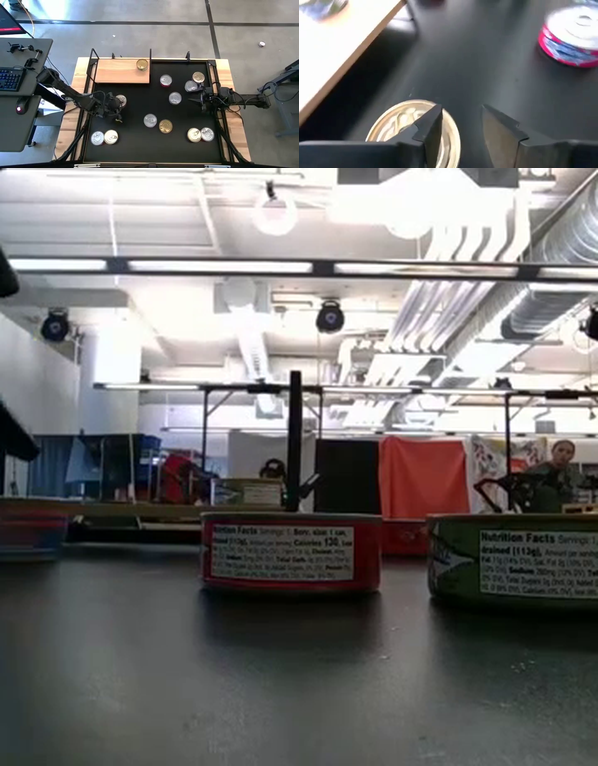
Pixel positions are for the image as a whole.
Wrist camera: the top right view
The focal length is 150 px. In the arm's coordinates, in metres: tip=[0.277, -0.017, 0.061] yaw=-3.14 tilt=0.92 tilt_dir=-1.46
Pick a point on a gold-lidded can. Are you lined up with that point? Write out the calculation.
Gold-lidded can: at (395, 119)
Spot straight below the gripper: (468, 136)
Gap right in the image ≈ -0.064 m
Gap up in the image ≈ 0.005 m
Image right, in the arm's axes = (cos(yaw), sin(yaw)) = (cos(-3.14), sin(-3.14)) = (-1.000, -0.002)
Image up, in the arm's axes = (-sin(yaw), cos(yaw)) = (0.002, -1.000)
Move = gap right × image right + gap up × image up = -0.064 × (-1.000, -0.002) + 0.005 × (0.002, -1.000) = (0.064, -0.005) m
New position = tip + move = (0.277, -0.017) + (0.064, -0.005) = (0.341, -0.022) m
Distance to move = √(0.064² + (-0.005)²) = 0.064 m
Lined up (within 0.02 m)? 0.064 ≥ 0.02, so no
